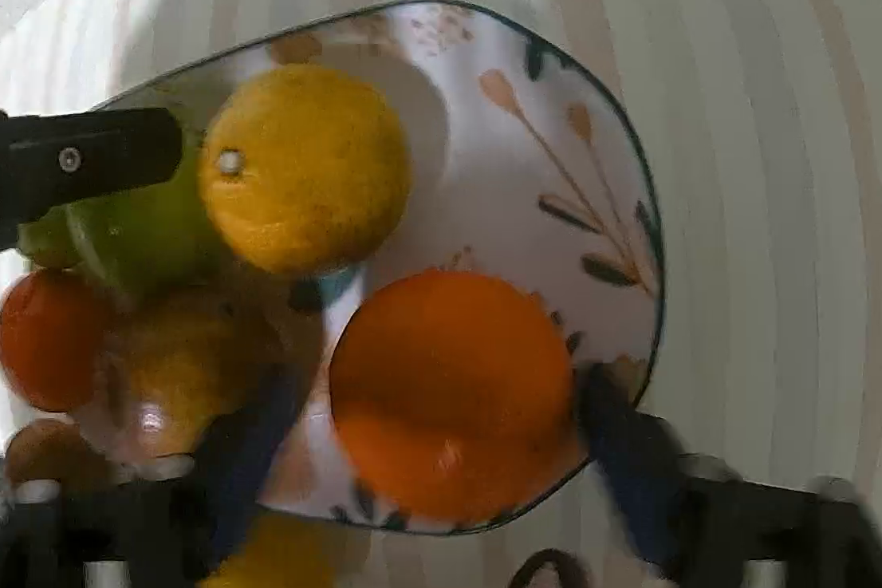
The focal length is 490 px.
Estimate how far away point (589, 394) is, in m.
0.102
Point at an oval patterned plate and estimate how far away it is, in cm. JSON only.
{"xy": [532, 191], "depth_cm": 14.0}
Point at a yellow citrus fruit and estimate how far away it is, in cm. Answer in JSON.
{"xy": [301, 162], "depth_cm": 10.7}
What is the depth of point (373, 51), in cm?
14.4
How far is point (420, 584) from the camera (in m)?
0.158
